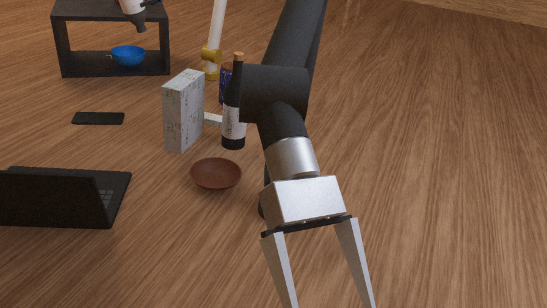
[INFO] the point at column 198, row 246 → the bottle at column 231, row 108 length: 43.8 centimeters
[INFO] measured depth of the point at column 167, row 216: 97.4 centimeters
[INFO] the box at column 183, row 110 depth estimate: 113.3 centimeters
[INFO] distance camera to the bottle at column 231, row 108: 116.9 centimeters
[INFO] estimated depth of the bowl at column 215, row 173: 113.1 centimeters
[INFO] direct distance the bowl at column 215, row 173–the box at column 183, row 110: 20.4 centimeters
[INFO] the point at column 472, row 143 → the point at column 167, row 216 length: 112.5 centimeters
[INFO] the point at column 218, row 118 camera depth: 136.5 centimeters
